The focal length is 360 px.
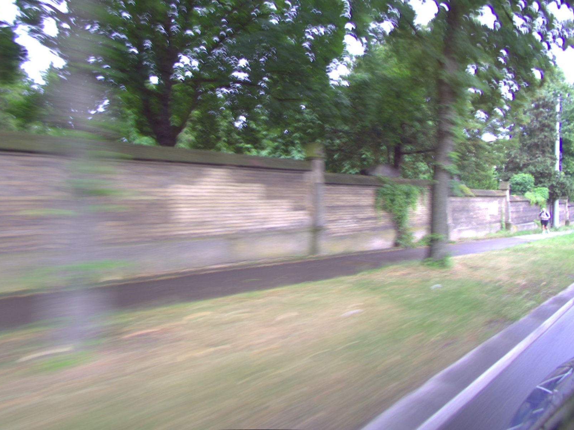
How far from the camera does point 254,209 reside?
886 centimetres

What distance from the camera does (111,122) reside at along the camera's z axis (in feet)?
9.72

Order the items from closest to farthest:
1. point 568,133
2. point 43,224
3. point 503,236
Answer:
point 43,224, point 503,236, point 568,133

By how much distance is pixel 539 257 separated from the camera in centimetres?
1063

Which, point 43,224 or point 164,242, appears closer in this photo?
point 43,224

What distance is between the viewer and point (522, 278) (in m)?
7.34

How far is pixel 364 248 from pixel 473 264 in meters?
3.66

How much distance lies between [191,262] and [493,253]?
30.5 ft

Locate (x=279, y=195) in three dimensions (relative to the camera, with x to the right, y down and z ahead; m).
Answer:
(-0.21, -0.51, 9.47)

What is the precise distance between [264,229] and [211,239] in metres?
1.63

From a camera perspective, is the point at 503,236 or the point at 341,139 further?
the point at 503,236

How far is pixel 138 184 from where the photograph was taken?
679 cm

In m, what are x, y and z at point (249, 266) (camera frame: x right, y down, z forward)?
(-0.87, 1.13, 8.17)

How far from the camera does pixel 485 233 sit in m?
19.7

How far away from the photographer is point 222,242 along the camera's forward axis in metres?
8.13

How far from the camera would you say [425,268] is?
312 inches

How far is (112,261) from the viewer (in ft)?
21.1

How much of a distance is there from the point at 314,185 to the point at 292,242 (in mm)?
1722

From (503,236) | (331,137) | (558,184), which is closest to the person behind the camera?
(331,137)

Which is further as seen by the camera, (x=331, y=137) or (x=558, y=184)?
(x=558, y=184)

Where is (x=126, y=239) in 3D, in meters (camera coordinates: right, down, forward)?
(-3.11, 0.47, 6.70)

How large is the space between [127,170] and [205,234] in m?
2.13

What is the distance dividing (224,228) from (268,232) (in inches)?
52.8
